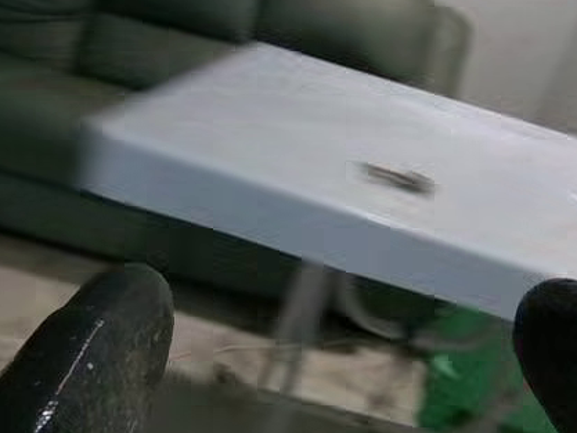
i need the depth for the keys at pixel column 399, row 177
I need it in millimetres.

458 millimetres or so.

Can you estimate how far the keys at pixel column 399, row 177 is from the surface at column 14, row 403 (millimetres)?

The distance is about 418 millimetres.

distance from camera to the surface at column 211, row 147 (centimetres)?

About 40.0 centimetres.

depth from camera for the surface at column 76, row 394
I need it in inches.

The surface at column 76, row 394 sits about 2.5 inches away.

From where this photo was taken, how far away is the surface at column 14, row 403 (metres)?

Approximately 0.061 metres.

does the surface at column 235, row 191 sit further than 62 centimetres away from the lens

no

